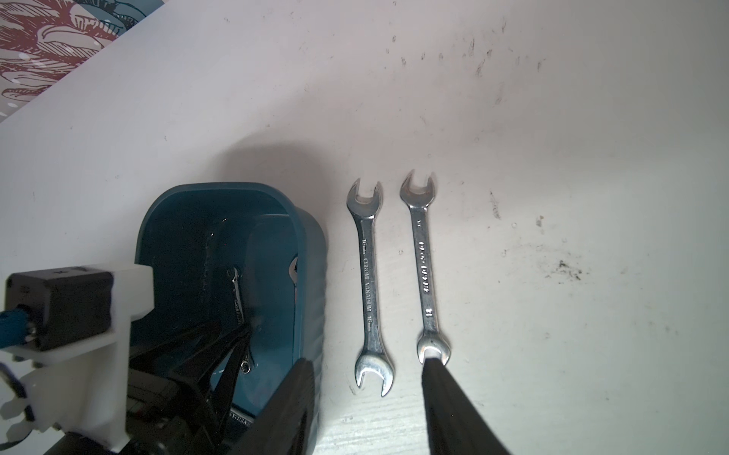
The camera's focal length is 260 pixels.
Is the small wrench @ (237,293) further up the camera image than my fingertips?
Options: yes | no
yes
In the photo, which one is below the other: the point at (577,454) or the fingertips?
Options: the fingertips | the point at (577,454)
the point at (577,454)
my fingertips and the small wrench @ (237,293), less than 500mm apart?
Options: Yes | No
Yes
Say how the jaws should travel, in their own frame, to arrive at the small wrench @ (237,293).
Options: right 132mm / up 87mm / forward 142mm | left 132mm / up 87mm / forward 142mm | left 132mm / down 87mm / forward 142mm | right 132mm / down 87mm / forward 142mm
left 132mm / down 87mm / forward 142mm
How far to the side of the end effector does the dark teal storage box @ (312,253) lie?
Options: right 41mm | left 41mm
left 41mm
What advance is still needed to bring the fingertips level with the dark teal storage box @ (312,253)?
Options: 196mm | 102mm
102mm
